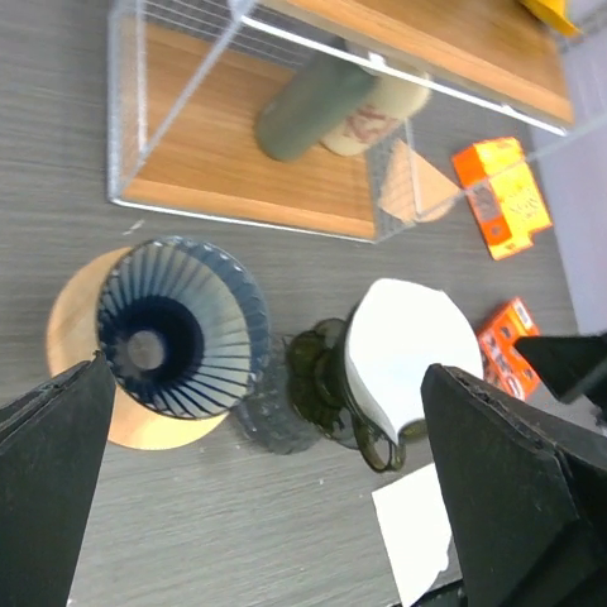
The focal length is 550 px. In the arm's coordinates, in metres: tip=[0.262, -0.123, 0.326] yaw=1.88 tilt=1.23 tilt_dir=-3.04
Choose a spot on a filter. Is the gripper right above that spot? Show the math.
Filter: pixel (182, 329)
Where the gripper would land: (56, 436)
Offset right in the picture ≈ 0.042 m
Offset up in the picture ≈ 0.058 m
Picture right, in the arm's axes = (cos(yaw), sin(yaw)) = (cos(1.88), sin(1.88)) = (-0.304, 0.953)
Picture up, in the arm's axes = (-sin(yaw), cos(yaw)) = (-0.953, -0.304)
Move = offset right × picture right + offset up × picture up = 0.042 × (-0.304, 0.953) + 0.058 × (-0.953, -0.304) = (-0.068, 0.022) m
New position = tip + move = (0.262, -0.123) + (-0.068, 0.022) = (0.194, -0.101) m
Distance to move = √((-0.068)² + 0.022²) = 0.071 m
Lined up (within 0.02 m)? 0.071 ≥ 0.02, so no
